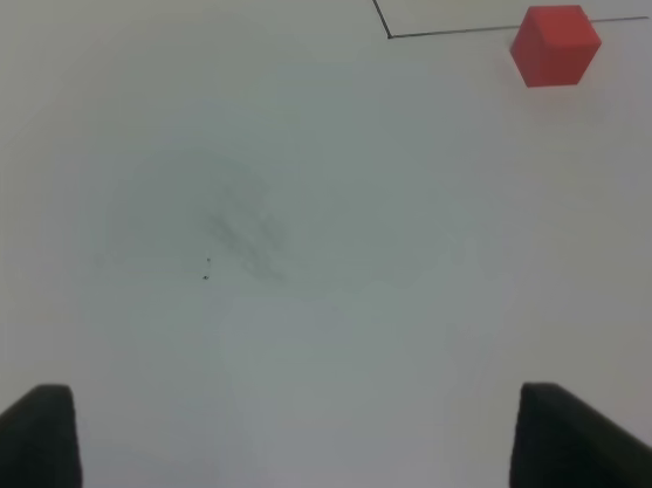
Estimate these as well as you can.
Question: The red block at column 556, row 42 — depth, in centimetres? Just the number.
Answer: 47.9

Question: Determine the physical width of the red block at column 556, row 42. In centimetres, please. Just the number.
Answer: 6.0

